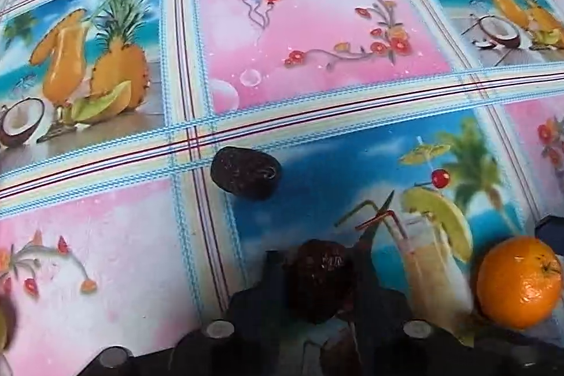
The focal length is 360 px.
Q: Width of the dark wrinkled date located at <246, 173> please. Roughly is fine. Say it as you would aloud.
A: Two centimetres.
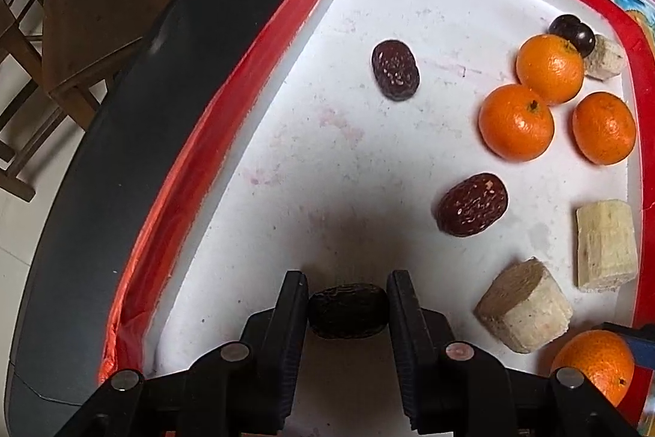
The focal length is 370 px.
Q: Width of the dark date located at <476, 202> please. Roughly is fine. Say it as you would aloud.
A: Two centimetres.
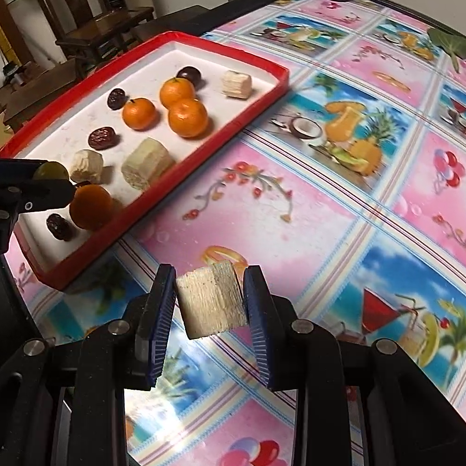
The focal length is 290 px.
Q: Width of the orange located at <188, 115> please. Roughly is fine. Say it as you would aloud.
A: Four centimetres.
